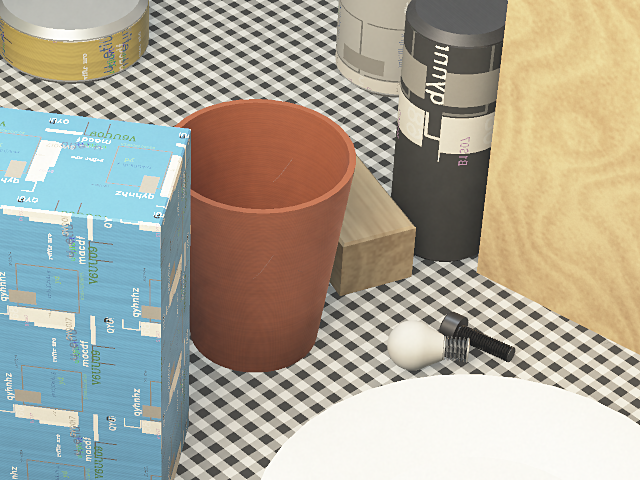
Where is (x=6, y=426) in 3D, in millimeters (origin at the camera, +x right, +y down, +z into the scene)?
(-130, 77, 883)

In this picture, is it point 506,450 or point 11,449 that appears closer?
point 11,449

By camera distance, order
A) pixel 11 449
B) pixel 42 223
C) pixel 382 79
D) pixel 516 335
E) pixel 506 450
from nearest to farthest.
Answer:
pixel 42 223 < pixel 11 449 < pixel 506 450 < pixel 516 335 < pixel 382 79

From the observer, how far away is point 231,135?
986mm

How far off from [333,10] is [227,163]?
0.269 meters

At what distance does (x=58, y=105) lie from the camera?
115.1cm

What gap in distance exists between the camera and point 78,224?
31.94 inches

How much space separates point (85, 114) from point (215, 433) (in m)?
0.257

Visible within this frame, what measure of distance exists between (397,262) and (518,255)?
5.9cm

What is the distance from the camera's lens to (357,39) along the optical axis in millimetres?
1153

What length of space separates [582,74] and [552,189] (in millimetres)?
68

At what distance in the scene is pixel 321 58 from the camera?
1.198 metres

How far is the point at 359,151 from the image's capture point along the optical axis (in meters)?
1.130

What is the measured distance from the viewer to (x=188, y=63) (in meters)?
1.189

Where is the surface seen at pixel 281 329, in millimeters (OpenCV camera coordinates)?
(-18, 41, 972)

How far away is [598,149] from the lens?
96.5 centimetres
